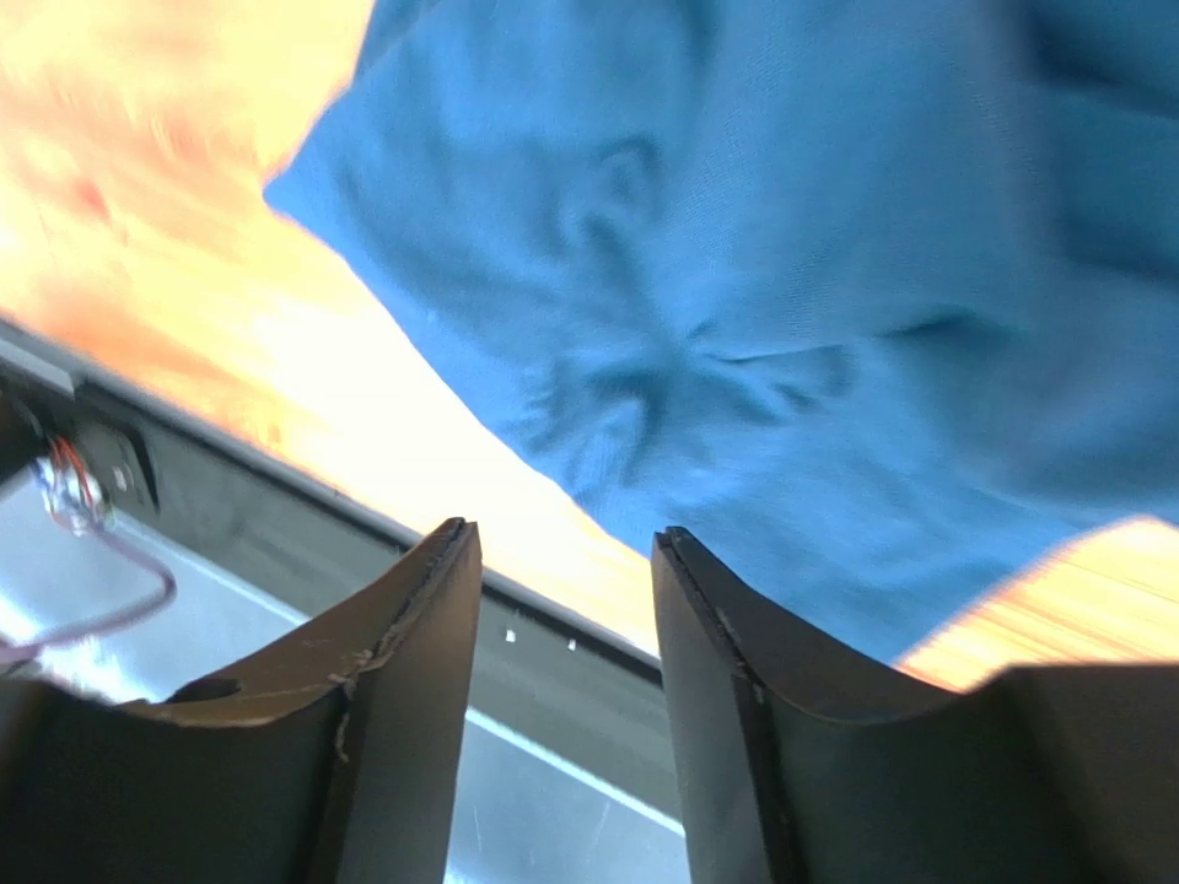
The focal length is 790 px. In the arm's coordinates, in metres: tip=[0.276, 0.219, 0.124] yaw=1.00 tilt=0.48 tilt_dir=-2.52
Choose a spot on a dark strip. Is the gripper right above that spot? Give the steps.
Dark strip: pixel (216, 488)
Going straight down, the gripper lands at: (702, 320)
Offset right in the picture: about -0.285 m
Offset up in the picture: about -0.206 m
Picture right, in the arm's axes = (cos(yaw), sin(yaw)) = (cos(1.00), sin(1.00)) = (0.540, 0.841)
Picture up, in the arm's axes = (-sin(yaw), cos(yaw)) = (-0.841, 0.540)
Move = offset right * picture right + offset up * picture up = -0.285 * (0.540, 0.841) + (-0.206) * (-0.841, 0.540) = (0.019, -0.351) m
Target = tip + move = (0.276, 0.219) + (0.019, -0.351) = (0.295, -0.132) m
Distance to move = sqrt(0.019^2 + (-0.351)^2) = 0.352 m
Lined up (within 0.02 m)? 0.352 >= 0.02, so no
